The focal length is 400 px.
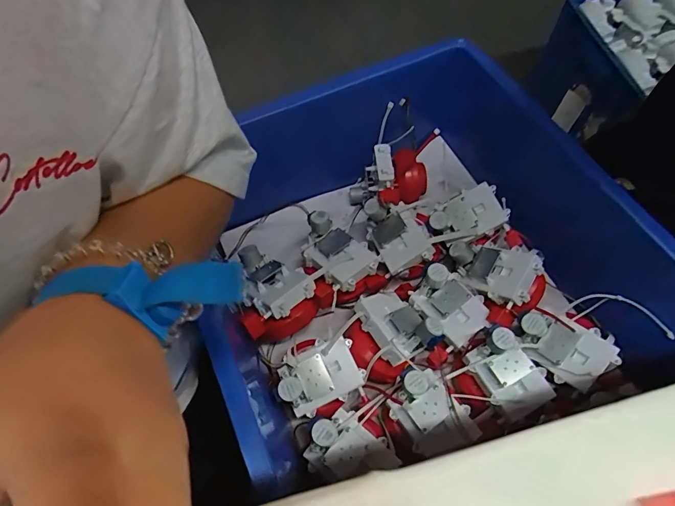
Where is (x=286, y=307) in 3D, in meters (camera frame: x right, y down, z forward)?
(-0.056, 0.060, 0.437)

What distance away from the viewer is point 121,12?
0.588 ft

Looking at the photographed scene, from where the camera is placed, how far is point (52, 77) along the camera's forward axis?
0.16 metres

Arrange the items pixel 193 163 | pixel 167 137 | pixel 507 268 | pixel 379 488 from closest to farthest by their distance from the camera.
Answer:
pixel 379 488, pixel 167 137, pixel 193 163, pixel 507 268

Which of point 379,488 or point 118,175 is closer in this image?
point 379,488

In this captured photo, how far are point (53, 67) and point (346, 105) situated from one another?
42.6cm

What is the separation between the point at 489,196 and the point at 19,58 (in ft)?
1.55

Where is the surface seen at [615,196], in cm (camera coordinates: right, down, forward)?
(27.7, -5.6, 39.8)

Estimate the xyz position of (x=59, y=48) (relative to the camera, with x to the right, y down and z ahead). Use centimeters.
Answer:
(-11.2, -8.2, 16.1)

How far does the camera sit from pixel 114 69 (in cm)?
18.3

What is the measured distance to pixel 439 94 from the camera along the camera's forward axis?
0.60m

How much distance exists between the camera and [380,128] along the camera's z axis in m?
0.55

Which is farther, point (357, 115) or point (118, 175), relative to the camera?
point (357, 115)

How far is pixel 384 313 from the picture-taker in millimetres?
467

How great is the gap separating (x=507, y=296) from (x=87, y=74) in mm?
437

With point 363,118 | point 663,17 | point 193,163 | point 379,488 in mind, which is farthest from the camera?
point 663,17

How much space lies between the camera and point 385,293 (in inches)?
19.14

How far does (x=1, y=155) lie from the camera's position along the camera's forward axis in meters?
0.16

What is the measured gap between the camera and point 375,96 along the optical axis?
0.53m

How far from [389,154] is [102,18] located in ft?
1.33

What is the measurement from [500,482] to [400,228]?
37.4cm

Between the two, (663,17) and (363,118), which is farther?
(663,17)

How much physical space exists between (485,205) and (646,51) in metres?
0.77
